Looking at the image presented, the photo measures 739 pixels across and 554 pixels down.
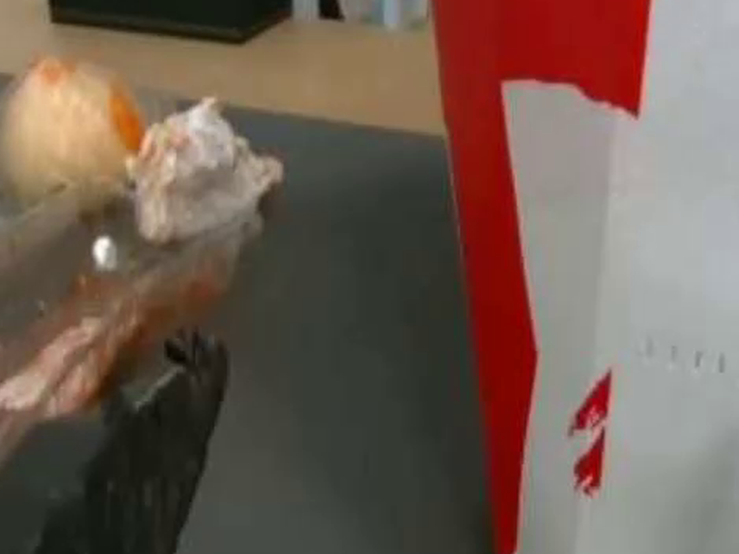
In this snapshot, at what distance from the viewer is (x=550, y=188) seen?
0.17 metres

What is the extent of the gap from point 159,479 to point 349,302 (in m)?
0.29

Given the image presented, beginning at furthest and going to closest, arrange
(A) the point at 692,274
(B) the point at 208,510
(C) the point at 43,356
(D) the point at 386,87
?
(D) the point at 386,87 → (C) the point at 43,356 → (B) the point at 208,510 → (A) the point at 692,274

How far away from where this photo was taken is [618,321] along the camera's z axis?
15.6 centimetres

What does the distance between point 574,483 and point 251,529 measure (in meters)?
0.14

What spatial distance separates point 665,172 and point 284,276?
290 millimetres

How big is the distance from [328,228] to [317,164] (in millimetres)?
79

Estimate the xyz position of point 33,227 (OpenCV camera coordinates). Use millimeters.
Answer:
(-167, -17, 418)

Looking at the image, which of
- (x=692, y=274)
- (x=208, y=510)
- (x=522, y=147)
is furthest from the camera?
(x=208, y=510)

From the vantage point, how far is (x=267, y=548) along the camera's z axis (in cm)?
27.1

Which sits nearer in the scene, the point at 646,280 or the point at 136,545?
the point at 136,545

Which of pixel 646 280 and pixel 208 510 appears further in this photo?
pixel 208 510

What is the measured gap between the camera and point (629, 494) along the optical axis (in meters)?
0.16

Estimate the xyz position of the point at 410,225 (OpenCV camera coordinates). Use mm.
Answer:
(26, -22, 462)

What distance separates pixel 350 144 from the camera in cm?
55.3

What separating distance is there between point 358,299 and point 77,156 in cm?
16.9

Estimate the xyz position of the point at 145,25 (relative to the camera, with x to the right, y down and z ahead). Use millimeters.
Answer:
(-208, -177, 783)

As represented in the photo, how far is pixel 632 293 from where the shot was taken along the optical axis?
6.06 inches

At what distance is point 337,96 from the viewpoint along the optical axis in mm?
647

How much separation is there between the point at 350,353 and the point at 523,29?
21.0 cm

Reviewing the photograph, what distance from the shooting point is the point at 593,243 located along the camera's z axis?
15.7cm

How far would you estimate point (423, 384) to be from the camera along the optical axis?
0.34 m

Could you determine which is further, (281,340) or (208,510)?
(281,340)
